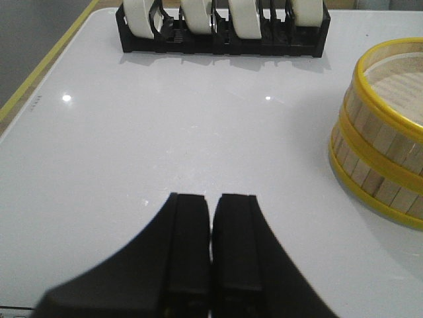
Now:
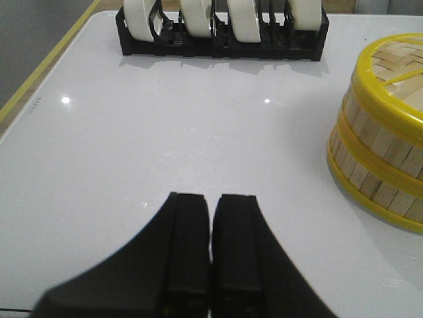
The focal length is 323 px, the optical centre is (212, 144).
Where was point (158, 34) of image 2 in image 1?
[159, 30]
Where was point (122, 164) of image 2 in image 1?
[123, 162]
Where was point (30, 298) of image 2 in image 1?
[31, 297]
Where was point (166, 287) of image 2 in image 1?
on the gripper
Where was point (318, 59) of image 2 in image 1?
[320, 56]
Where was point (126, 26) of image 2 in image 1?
[126, 23]
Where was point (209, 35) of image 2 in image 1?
[209, 32]
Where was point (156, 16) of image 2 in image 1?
[157, 12]
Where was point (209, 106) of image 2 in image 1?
[210, 104]
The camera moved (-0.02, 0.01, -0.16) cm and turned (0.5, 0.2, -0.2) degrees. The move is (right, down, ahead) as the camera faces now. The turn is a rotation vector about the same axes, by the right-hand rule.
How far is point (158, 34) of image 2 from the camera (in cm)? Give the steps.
In image 1: (159, 30)
Lens distortion: small
Without the rotation = (159, 30) rotated by (-0.5, -0.2, 0.2) degrees = (158, 33)
Parallax in y = 33 - 34 = -1 px, too small to triangulate
Depth by eye ≈ 67.0 cm
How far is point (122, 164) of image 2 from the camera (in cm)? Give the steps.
In image 1: (123, 162)
Lens distortion: small
Without the rotation = (123, 162) rotated by (-0.5, -0.2, 0.2) degrees = (122, 165)
Parallax in y = 165 - 164 = 1 px, too small to triangulate
Depth by eye ≈ 45.3 cm
